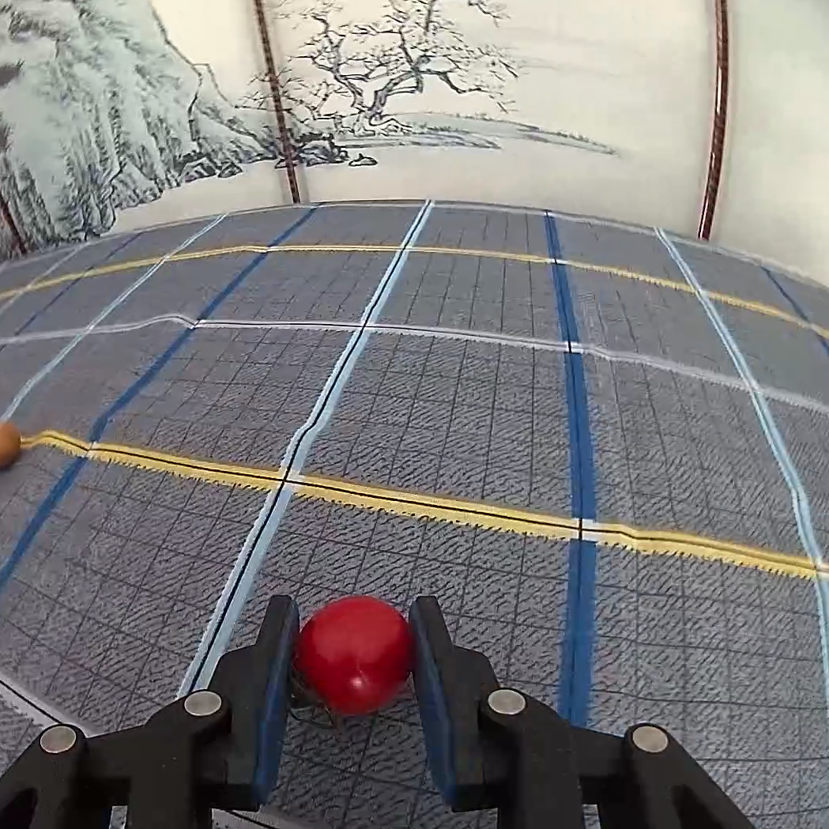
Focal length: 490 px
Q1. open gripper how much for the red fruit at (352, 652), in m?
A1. 0.029 metres

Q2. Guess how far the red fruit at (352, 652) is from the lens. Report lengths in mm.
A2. 105 millimetres

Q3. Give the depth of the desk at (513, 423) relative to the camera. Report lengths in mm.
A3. 182 millimetres

